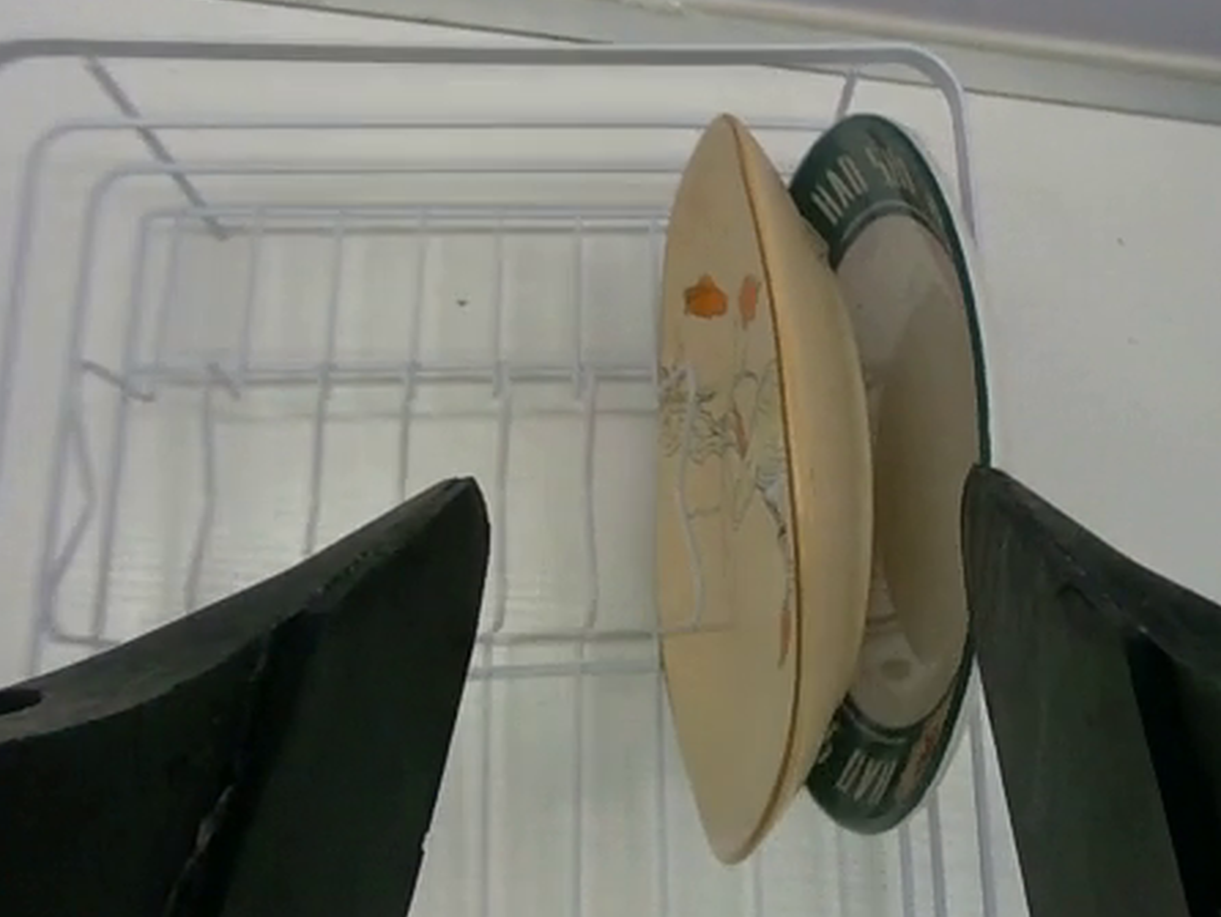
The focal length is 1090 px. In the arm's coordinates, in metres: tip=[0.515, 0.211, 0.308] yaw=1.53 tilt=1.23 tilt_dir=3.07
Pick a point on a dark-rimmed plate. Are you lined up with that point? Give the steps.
Dark-rimmed plate: pixel (918, 379)
Spot straight below the gripper: (690, 660)
Gap right in the picture ≈ 0.052 m
Gap up in the picture ≈ 0.052 m
Picture right, in the arm's axes = (cos(yaw), sin(yaw)) = (cos(1.53), sin(1.53)) = (0.041, 0.999)
Picture up, in the arm's axes = (-sin(yaw), cos(yaw)) = (-0.999, 0.041)
Move = gap right × picture right + gap up × picture up = 0.052 × (0.041, 0.999) + 0.052 × (-0.999, 0.041) = (-0.050, 0.054) m
Goal = tip + move = (0.515, 0.211) + (-0.050, 0.054) = (0.465, 0.265) m
Distance to move = √((-0.050)² + 0.054²) = 0.074 m
Lined up (within 0.02 m)? 0.074 ≥ 0.02, so no
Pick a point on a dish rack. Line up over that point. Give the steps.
Dish rack: pixel (294, 321)
Spot straight below the gripper: (690, 660)
Gap right in the picture ≈ -0.155 m
Gap up in the picture ≈ 0.126 m
Picture right, in the arm's axes = (cos(yaw), sin(yaw)) = (cos(1.53), sin(1.53)) = (0.041, 0.999)
Picture up, in the arm's axes = (-sin(yaw), cos(yaw)) = (-0.999, 0.041)
Move = gap right × picture right + gap up × picture up = -0.155 × (0.041, 0.999) + 0.126 × (-0.999, 0.041) = (-0.132, -0.150) m
Goal = tip + move = (0.515, 0.211) + (-0.132, -0.150) = (0.383, 0.061) m
Distance to move = √((-0.132)² + (-0.150)²) = 0.200 m
Lined up before the move (within 0.02 m)? 0.200 ≥ 0.02, so no
